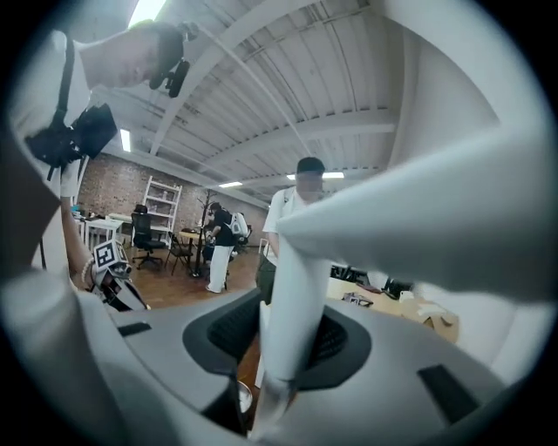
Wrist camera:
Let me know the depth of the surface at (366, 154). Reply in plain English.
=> The depth of the surface at (366, 154) is 239 cm.
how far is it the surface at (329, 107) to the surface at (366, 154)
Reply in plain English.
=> Measured in 3D, the distance from the surface at (329, 107) to the surface at (366, 154) is 146 cm.
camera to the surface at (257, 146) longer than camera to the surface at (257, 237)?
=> nope
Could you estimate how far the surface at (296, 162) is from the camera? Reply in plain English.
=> The distance from the camera to the surface at (296, 162) is 343 cm.
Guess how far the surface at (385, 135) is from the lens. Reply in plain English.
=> The surface at (385, 135) is at a depth of 169 cm.
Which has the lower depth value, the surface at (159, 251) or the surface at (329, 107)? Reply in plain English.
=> For the surface at (159, 251) versus the surface at (329, 107), closer to the camera is the surface at (329, 107).
